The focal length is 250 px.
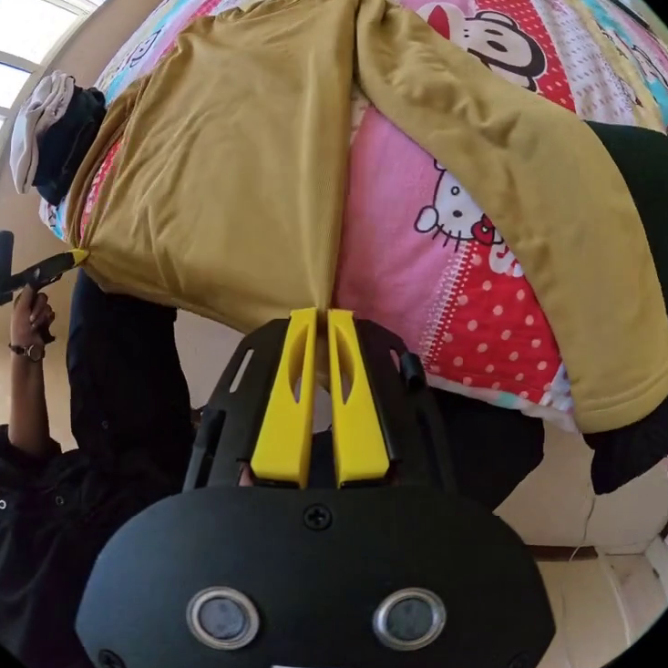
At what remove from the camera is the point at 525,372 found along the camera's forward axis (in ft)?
0.513

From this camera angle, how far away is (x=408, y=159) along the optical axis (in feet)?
0.509

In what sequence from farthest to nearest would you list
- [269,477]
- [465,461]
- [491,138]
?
[465,461] > [491,138] > [269,477]

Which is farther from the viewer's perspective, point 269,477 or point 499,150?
point 499,150

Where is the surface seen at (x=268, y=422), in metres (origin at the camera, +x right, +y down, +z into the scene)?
(-0.019, 0.026, 0.070)

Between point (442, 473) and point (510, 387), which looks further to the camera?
point (510, 387)

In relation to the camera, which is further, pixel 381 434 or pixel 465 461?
pixel 465 461

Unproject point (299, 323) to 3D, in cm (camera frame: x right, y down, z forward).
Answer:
(-1.5, -0.4, 10.6)

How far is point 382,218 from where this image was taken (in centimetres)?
16.4

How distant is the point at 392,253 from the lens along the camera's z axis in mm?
165

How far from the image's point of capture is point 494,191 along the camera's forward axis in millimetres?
137

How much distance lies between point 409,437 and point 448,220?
144 mm

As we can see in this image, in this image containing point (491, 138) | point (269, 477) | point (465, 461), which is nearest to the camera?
point (269, 477)

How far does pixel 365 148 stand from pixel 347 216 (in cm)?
5.9

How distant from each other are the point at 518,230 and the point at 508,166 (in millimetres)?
48

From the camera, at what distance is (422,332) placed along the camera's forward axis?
172 mm

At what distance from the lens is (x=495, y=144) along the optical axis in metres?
0.131

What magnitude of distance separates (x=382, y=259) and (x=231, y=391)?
0.132 m

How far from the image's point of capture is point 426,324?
16.9 centimetres

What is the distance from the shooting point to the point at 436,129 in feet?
0.456

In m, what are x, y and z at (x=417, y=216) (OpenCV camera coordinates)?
(0.058, -0.078, 0.157)

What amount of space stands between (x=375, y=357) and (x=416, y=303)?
8.9 cm

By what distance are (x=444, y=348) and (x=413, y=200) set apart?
10.5 cm
